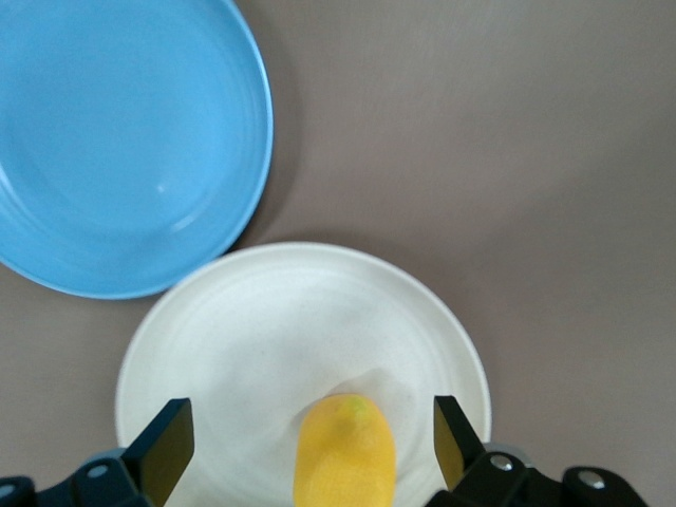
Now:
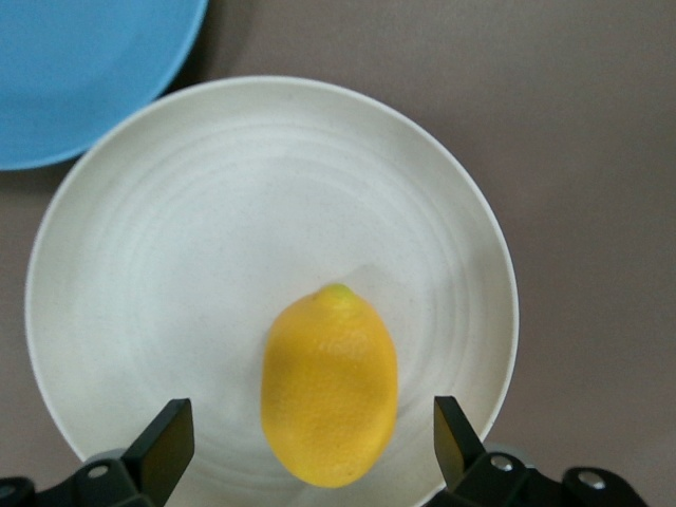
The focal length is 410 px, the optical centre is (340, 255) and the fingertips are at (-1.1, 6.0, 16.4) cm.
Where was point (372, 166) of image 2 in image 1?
[382, 297]
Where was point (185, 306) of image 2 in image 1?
[232, 393]
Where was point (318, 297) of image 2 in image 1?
[339, 408]
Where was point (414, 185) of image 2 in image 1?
[414, 315]
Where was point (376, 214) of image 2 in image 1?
[384, 332]
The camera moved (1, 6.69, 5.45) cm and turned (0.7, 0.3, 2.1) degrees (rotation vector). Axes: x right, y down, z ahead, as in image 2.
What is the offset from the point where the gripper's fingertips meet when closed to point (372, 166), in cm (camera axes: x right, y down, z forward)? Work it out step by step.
Match in image 1: (382, 297)
Lens distortion: small
Corrected for the turn = (382, 297) rotated by (-0.7, -0.3, -2.1) degrees = (381, 301)
Shift in y = 301 - 166 = 135 px
Pixels from centre = 301 - 255 = 46 px
Depth = (focal length * move down - pixels from centre * move ahead) / shift = (410 * 6.69 - 46 * 5.45) / 135 = (2742.9 - 250.7) / 135 = 2492.2 / 135 = 18.5 cm
Right of the camera = (x - centre x) * depth / focal length = (372 - 340) * 18.5 / 410 = 1.4 cm
Down from the camera = (y - centre y) * depth / focal length = (166 - 255) * 18.5 / 410 = -4.0 cm
Offset = (right, down, depth) - fingertips = (1.4, -4.0, 18.5) - (-1.1, 6.0, 16.4) = (2.5, -10.0, 2.1) cm
Between the fingers? no
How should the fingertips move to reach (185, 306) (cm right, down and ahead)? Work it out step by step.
Match in image 1: (232, 393)
Lens distortion: small
Corrected for the turn = (232, 393) rotated by (-0.7, -0.3, -2.1) degrees = (234, 403)
Shift in y = 403 - 306 = 97 px
Pixels from centre = 403 - 255 = 148 px
Depth = (focal length * move down - pixels from centre * move ahead) / shift = (410 * 6.69 - 148 * 5.45) / 97 = (2742.9 - 806.6) / 97 = 1936.3 / 97 = 20.0 cm
Right of the camera = (x - centre x) * depth / focal length = (185 - 340) * 20.0 / 410 = -7.6 cm
Down from the camera = (y - centre y) * depth / focal length = (306 - 255) * 20.0 / 410 = 2.5 cm
Offset = (right, down, depth) - fingertips = (-7.6, 2.5, 20.0) - (-1.1, 6.0, 16.4) = (-6.5, -3.5, 3.6) cm
Between the fingers? no
